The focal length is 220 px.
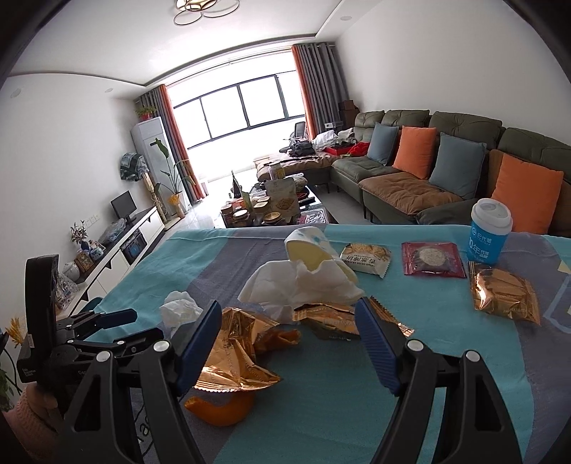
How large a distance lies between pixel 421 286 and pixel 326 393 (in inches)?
5.98

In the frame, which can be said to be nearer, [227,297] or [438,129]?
[227,297]

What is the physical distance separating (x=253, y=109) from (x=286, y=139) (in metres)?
1.135

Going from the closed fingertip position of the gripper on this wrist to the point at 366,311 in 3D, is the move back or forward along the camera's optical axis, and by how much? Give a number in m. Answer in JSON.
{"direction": "back", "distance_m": 0.035}

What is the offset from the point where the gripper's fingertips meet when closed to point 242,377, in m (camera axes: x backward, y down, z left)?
(-0.016, 0.064, 0.035)

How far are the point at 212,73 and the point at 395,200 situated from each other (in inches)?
157.61

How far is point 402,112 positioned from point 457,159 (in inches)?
39.75

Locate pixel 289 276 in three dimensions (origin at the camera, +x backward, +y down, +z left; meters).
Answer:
(-0.198, 0.026, -0.002)

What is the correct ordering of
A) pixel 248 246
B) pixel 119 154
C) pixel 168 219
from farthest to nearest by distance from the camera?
pixel 168 219, pixel 119 154, pixel 248 246

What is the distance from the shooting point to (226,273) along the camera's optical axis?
0.310 m

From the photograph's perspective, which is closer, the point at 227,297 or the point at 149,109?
the point at 227,297

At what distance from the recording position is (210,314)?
97 millimetres

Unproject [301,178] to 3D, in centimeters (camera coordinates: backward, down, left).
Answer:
(-149.6, -48.9, -9.8)

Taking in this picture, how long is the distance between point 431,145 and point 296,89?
405.2cm

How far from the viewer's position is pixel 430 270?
217 mm

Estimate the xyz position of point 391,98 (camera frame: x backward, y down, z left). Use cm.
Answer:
(-190.8, -174.4, -122.0)

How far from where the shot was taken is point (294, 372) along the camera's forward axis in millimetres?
167

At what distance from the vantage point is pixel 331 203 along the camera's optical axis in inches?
87.80

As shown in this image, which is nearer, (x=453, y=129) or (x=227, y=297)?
(x=227, y=297)

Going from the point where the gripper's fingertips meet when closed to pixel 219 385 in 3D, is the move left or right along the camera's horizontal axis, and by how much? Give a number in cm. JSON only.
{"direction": "left", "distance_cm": 5.1}

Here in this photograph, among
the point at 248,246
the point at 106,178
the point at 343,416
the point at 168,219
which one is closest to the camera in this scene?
the point at 343,416

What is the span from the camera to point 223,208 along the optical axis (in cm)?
116.4

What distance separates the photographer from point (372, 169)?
170.4cm

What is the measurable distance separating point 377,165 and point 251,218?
1.313m

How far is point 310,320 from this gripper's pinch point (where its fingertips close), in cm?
3.9

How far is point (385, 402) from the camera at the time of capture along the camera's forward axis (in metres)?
0.123

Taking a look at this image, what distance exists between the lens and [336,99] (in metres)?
2.968
